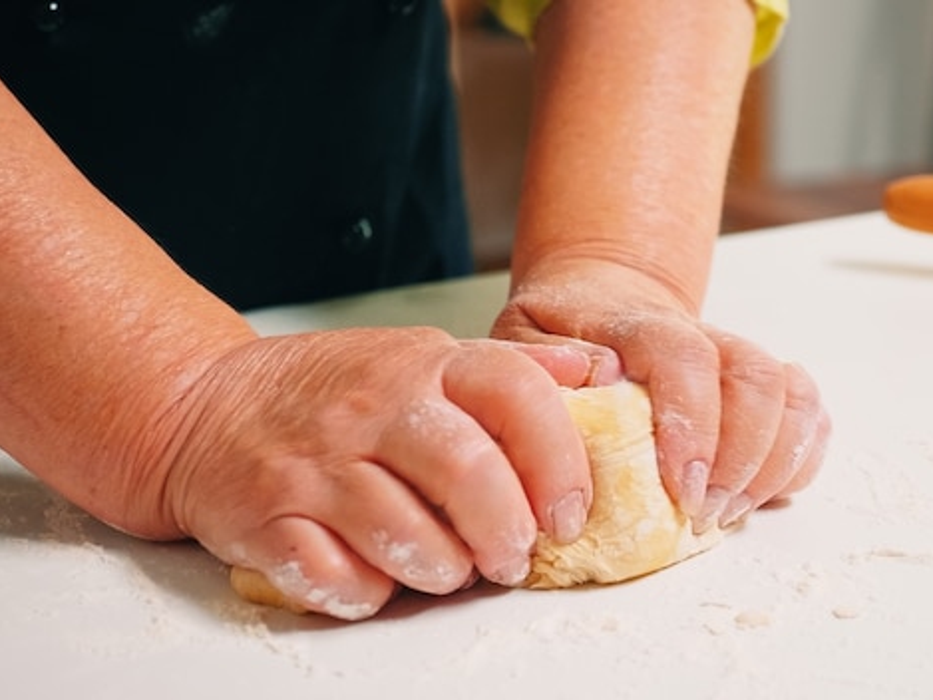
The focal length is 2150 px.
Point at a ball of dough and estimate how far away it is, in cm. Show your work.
Location: (611, 518)
Endpoints: (245, 597), (659, 482)
Size in the image = √((659 − 245)² + (597 − 482)²) = 430 px
True size ≈ 14.0 cm
Depth = focal length × true size ÷ size in the image = 2150 × 14.0 ÷ 430 = 70.0 cm
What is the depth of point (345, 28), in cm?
96.7
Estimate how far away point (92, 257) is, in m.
0.714
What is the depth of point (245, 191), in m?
0.969
